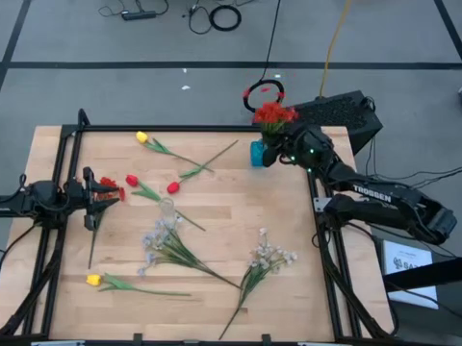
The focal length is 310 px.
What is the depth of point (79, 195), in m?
0.806
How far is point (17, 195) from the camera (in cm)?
86.5
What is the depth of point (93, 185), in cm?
87.0
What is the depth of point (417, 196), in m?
0.690
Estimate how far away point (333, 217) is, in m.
0.911
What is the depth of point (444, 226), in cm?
66.9
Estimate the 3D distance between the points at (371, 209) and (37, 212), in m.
0.909
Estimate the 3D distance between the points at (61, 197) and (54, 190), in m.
0.053
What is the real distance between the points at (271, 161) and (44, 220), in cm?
69.3
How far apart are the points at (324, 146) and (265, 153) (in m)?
0.159
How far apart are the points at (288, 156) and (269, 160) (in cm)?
6.1
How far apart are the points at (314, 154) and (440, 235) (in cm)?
32.1
